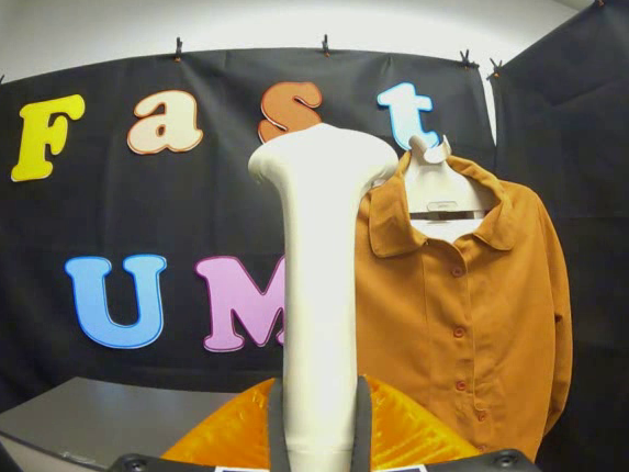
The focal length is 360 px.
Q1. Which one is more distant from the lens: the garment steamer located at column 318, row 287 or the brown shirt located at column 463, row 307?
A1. brown shirt

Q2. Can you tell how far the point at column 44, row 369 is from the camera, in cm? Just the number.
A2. 83.0

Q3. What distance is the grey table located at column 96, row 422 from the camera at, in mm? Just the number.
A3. 428

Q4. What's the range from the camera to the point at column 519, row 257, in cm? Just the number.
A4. 48.5

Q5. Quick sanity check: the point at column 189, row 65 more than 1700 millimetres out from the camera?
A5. no

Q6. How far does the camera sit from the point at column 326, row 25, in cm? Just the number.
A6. 119.1

